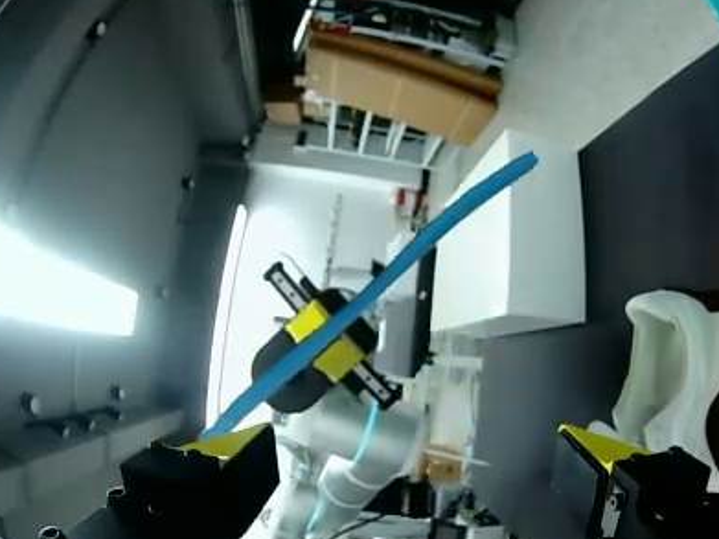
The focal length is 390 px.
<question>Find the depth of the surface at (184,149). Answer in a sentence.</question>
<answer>I'd say 4.55 metres.</answer>
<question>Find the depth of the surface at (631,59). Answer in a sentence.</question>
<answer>I'd say 1.33 metres.</answer>
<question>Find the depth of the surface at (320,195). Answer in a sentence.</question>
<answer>I'd say 5.18 metres.</answer>
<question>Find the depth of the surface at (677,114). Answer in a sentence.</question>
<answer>I'd say 0.34 metres.</answer>
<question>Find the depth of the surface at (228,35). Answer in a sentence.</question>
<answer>I'd say 3.49 metres.</answer>
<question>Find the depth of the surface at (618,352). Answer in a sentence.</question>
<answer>I'd say 0.42 metres.</answer>
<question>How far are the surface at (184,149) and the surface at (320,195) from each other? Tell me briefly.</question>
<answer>Roughly 1.96 metres in a straight line.</answer>
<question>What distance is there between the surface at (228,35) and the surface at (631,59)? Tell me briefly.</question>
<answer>Estimated: 3.77 metres.</answer>
